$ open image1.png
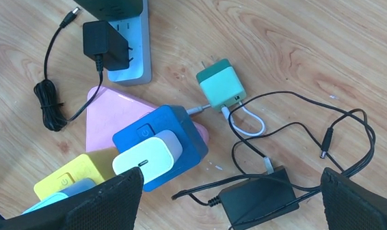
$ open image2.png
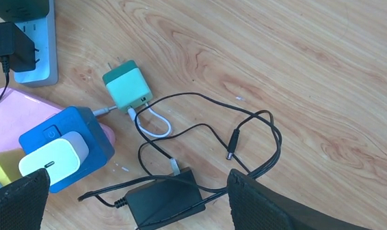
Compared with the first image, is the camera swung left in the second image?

no

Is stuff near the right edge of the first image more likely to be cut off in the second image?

no

